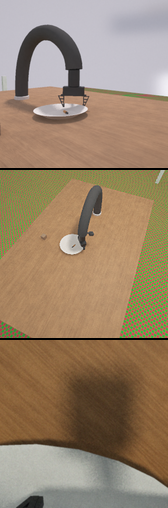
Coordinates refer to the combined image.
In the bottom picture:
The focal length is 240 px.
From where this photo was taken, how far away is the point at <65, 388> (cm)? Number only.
12.8
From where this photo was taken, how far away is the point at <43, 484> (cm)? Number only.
13.6
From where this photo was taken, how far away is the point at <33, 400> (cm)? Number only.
13.2
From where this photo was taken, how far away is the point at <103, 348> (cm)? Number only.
12.0
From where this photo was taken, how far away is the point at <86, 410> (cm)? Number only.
13.1
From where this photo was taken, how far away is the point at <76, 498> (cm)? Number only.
14.0
